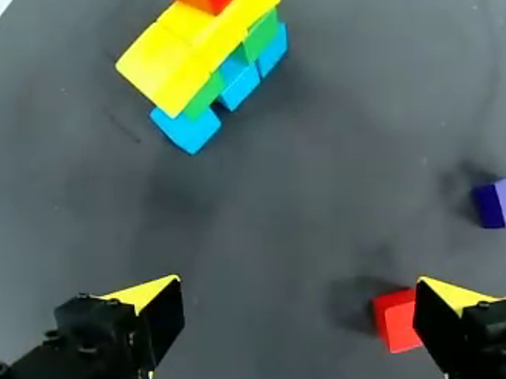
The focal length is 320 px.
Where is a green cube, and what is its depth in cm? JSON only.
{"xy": [201, 107], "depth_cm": 18.0}
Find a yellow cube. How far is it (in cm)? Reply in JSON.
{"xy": [161, 64], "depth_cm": 13.1}
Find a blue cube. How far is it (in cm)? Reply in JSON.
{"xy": [187, 133], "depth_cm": 19.0}
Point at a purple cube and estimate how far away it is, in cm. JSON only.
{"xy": [503, 202], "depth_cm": 17.2}
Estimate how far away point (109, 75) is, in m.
0.227
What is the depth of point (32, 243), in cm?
19.9
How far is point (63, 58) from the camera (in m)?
0.233
